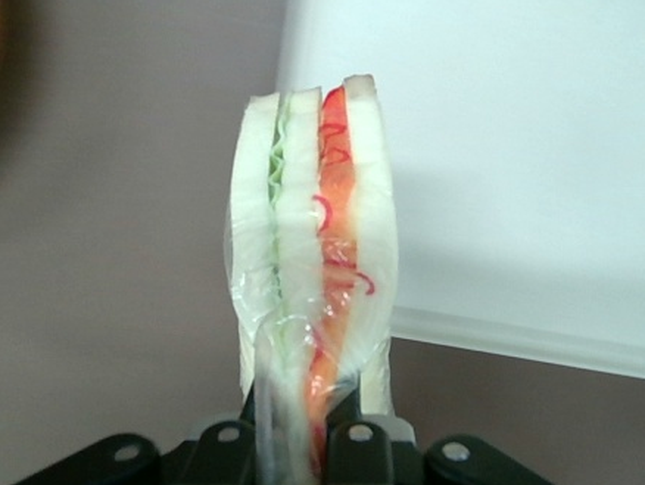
The sandwich at (315, 242) appears at a camera distance of 0.135 m.
Looking through the camera, the tray at (586, 126) is about 0.349 m away.
The z-distance from the camera to the spot at (636, 83) is 0.342 m.
Taking depth into account, the tray at (586, 126) and the spot at (636, 83) are 0.040 m apart.
The spot at (511, 351) has a depth from the camera of 0.385 m.
The depth at the spot at (485, 269) is 0.375 m.
The camera is separated from the spot at (429, 289) by 0.381 m.
